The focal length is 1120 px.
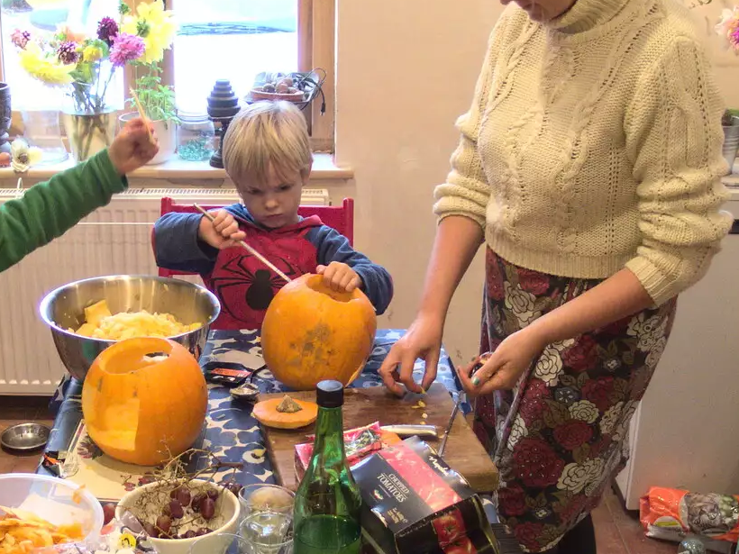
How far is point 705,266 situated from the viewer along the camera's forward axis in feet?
5.47

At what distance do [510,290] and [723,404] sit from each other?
123cm

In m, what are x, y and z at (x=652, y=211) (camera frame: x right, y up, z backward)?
(0.40, 0.09, -1.63)

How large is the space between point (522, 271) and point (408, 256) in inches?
58.3

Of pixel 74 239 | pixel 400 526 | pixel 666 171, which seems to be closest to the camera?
pixel 400 526

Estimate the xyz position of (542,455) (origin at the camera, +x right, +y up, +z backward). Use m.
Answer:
(0.27, -0.28, -1.79)

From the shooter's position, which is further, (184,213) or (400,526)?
(184,213)

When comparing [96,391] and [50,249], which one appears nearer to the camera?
[96,391]

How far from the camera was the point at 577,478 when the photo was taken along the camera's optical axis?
5.92 feet

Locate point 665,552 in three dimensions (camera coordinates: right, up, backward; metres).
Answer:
(0.71, -0.67, -2.78)

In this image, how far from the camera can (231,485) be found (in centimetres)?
138

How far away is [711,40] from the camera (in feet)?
10.5

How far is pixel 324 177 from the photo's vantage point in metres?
3.20

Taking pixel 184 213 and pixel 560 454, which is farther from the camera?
pixel 184 213

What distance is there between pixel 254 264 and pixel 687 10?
35.4 inches

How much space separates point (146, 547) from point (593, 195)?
2.84ft

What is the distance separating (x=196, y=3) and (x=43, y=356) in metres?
1.15

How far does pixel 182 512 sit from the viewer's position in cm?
125

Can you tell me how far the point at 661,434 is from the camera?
2.85m

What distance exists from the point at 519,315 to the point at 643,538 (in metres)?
1.24

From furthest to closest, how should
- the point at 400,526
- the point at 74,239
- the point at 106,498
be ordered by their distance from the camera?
1. the point at 74,239
2. the point at 106,498
3. the point at 400,526

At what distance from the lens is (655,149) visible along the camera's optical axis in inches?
63.1

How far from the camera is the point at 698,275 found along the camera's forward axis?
5.54ft
